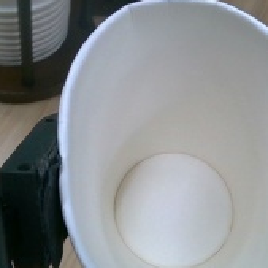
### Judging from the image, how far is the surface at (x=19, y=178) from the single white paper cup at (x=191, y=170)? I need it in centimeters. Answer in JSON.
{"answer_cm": 9.3}

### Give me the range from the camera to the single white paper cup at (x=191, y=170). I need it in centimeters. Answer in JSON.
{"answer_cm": 15.1}

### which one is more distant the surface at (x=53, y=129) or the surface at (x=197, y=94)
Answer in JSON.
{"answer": "surface at (x=197, y=94)"}

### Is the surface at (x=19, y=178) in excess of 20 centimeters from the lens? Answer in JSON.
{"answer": false}

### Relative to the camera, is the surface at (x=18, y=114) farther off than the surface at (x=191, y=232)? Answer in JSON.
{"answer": true}

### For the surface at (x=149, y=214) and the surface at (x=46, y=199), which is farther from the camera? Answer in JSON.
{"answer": "surface at (x=149, y=214)"}

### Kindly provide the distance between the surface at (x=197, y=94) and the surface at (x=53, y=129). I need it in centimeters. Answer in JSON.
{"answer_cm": 5.5}

